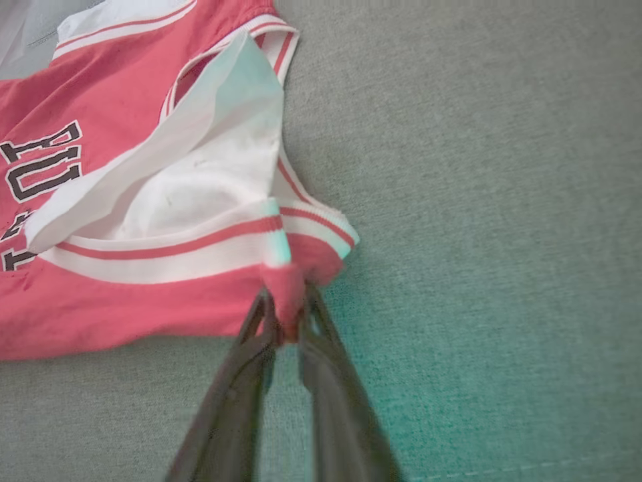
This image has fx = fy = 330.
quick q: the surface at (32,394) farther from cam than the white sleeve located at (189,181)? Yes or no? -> Yes
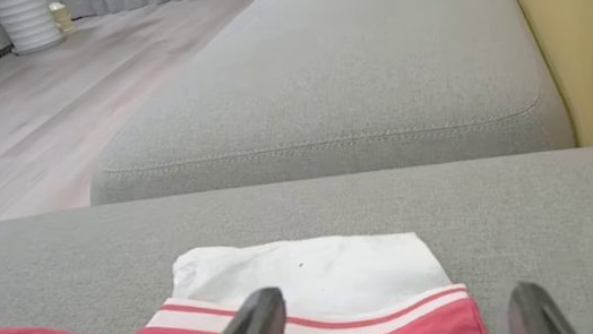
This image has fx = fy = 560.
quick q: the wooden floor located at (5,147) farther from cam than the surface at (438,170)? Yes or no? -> Yes
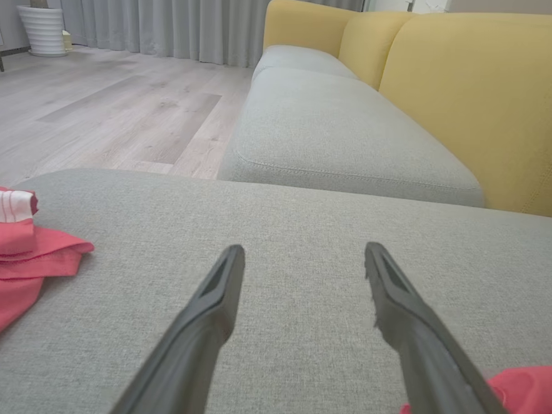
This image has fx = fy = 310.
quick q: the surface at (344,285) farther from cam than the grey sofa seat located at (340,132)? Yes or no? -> No
